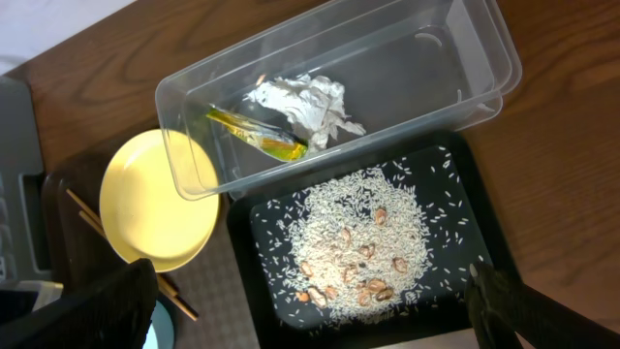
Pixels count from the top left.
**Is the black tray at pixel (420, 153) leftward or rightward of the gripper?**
right

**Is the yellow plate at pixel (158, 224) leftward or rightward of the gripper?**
left

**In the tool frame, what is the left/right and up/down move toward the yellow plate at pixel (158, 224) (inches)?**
8.1 to the left / 6.7 down

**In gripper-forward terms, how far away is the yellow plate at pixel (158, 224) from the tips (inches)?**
11.3

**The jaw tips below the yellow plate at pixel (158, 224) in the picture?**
yes

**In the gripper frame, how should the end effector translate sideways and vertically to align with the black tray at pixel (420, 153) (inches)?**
4.9 to the right / 2.1 down

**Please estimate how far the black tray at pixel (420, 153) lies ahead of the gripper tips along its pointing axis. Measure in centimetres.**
25.4

